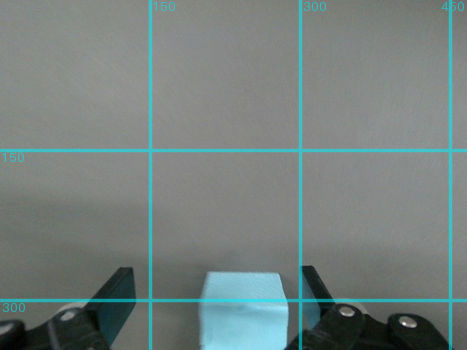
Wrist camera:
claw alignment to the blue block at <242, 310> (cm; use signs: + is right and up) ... 1.5, -2.6
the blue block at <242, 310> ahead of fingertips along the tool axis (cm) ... 1.7
